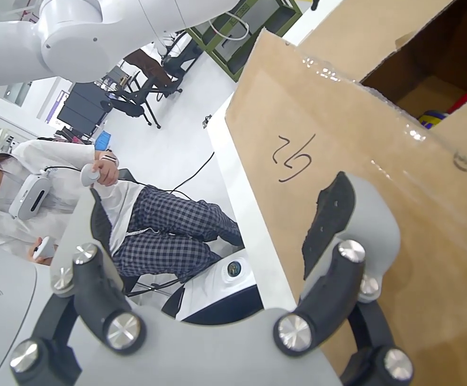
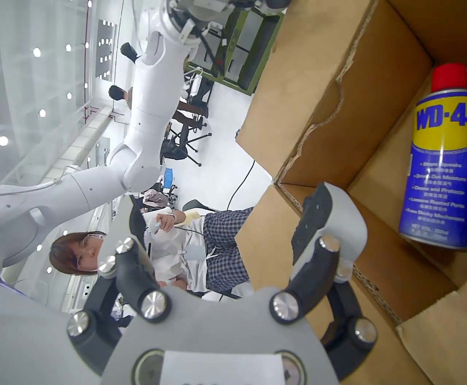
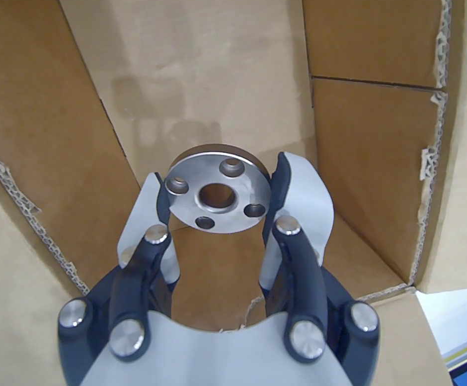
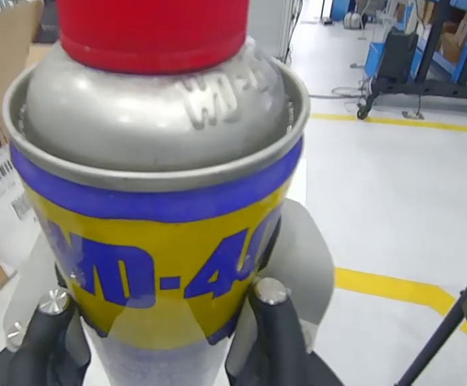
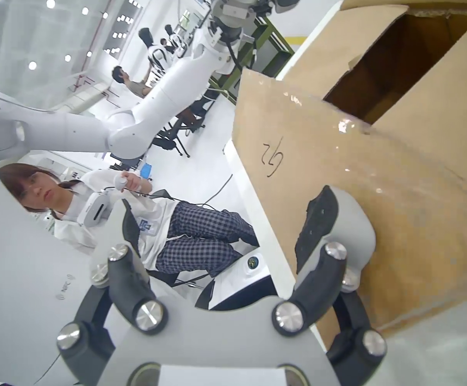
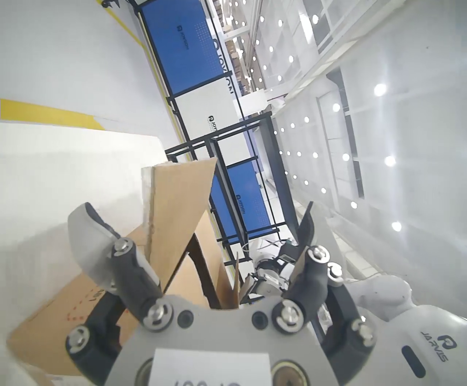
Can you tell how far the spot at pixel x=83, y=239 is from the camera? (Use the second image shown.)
About 0.728 meters from the camera.
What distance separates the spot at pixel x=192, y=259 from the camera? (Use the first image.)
0.801 meters, roughly.
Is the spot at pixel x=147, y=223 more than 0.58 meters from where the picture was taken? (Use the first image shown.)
yep
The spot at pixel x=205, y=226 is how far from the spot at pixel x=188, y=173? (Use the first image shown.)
approx 1.019 meters
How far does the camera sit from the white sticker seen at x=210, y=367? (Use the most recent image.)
0.045 meters from the camera.
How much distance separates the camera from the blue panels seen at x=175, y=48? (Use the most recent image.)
It's 2.852 meters away.
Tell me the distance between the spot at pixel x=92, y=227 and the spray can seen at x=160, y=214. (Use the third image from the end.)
Straight line: 0.014 meters.
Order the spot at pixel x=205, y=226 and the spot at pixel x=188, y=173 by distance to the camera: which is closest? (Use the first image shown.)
Going with the spot at pixel x=205, y=226.
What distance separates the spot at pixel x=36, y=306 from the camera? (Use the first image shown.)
The spot at pixel x=36, y=306 sits about 0.262 meters away.
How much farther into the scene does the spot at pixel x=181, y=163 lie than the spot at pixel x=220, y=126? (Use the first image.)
Roughly 1.332 meters farther from the camera.
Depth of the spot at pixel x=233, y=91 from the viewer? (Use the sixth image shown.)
Roughly 2.927 meters.
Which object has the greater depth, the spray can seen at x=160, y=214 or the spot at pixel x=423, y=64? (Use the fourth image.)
The spot at pixel x=423, y=64 is farther.
